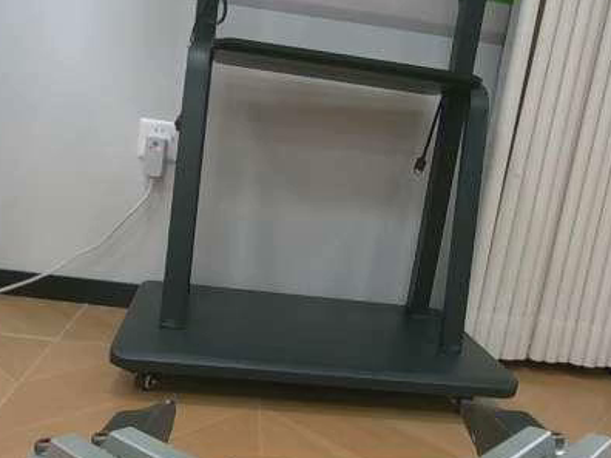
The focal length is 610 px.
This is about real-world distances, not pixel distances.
- How much is the distance from the spot at pixel (281, 119) to the spot at pixel (428, 79)?
- Around 0.38 m.
- nearer the camera? the spot at pixel (428, 79) or the spot at pixel (141, 47)
- Pretty sure it's the spot at pixel (428, 79).
- Tell me the distance from the viewpoint to the spot at pixel (93, 176).
- 1.35 m from the camera.
- How far from the camera would you say the spot at pixel (281, 119) is?
- It's roughly 1.36 m from the lens.
